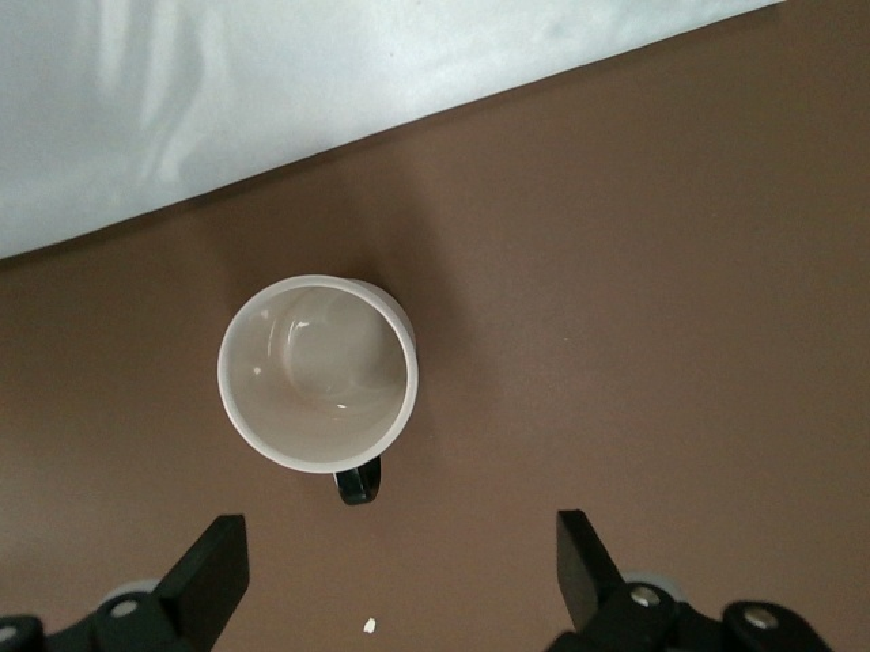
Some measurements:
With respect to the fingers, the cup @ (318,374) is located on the left.
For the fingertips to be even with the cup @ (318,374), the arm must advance 6.7 in.
